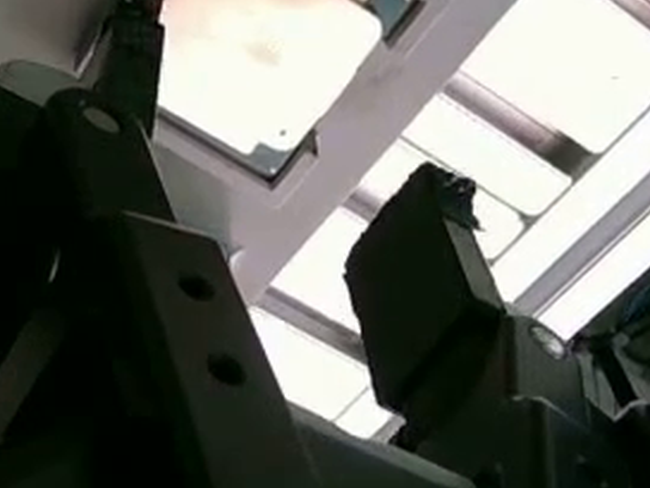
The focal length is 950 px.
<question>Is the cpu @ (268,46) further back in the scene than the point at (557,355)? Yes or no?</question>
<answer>yes</answer>
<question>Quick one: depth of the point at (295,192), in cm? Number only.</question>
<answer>24.0</answer>
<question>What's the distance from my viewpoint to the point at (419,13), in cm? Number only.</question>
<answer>20.3</answer>
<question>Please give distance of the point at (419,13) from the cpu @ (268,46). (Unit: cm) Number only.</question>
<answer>3.3</answer>
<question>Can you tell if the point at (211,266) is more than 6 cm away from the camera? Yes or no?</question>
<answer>yes</answer>
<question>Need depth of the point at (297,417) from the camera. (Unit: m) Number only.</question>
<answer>0.087</answer>
